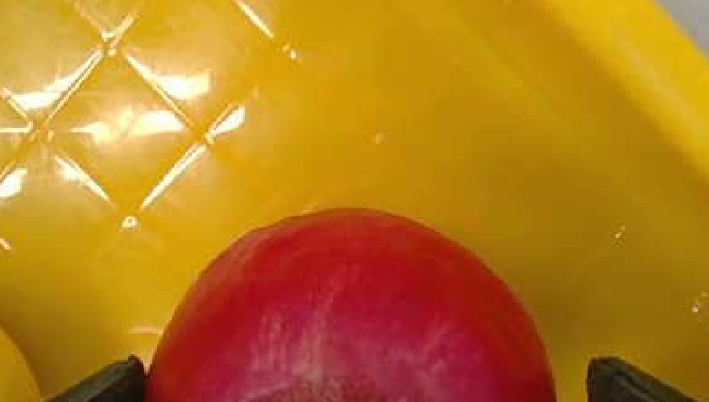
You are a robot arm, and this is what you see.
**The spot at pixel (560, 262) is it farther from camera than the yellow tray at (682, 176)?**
Yep

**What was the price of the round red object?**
Can't tell from the photo.

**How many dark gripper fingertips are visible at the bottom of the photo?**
Two fingertips.

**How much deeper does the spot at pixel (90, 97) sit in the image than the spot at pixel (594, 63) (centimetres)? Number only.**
6.4

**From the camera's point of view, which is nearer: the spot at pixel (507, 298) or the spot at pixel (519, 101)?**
spot at pixel (507, 298)

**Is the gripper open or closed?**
The gripper is open, with its two fingers spread apart.

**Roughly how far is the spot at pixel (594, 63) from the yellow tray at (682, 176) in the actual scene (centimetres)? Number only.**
2.5

